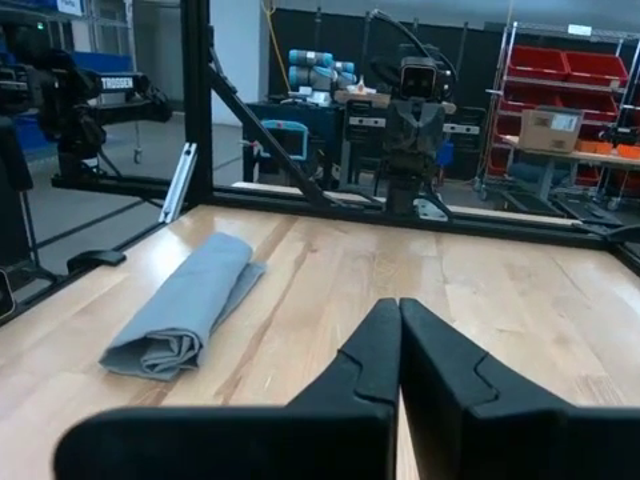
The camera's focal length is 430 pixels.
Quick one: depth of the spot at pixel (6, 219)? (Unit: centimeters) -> I'd say 199.0 cm.
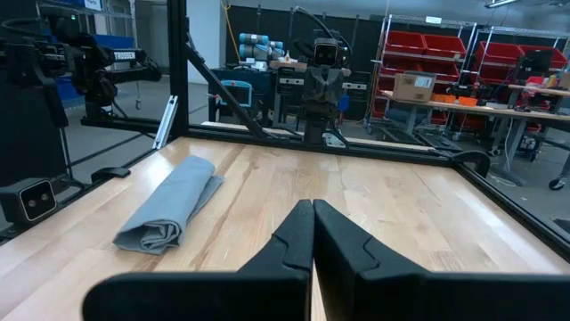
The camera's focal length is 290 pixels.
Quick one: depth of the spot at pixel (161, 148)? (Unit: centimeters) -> I'd say 65.0 cm.
